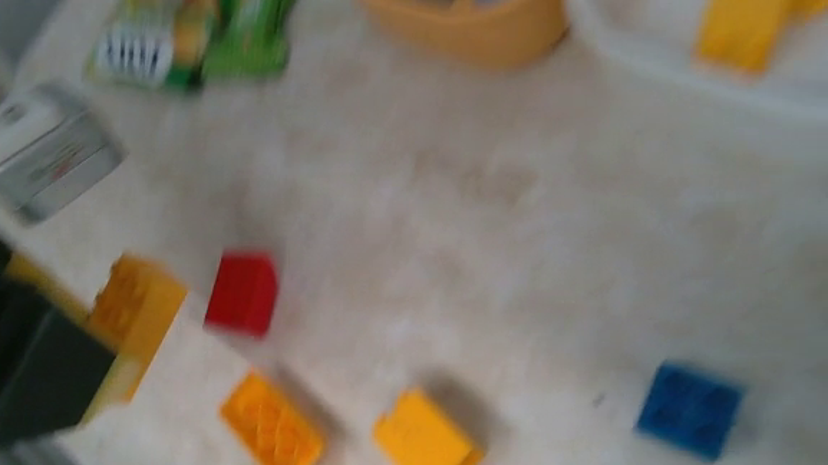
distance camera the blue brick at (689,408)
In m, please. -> Approximately 0.227m.
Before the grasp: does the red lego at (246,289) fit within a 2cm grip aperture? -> nope
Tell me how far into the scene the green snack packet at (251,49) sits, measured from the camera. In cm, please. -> 40.9cm, roughly.
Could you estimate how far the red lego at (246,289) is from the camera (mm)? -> It's about 328mm away.
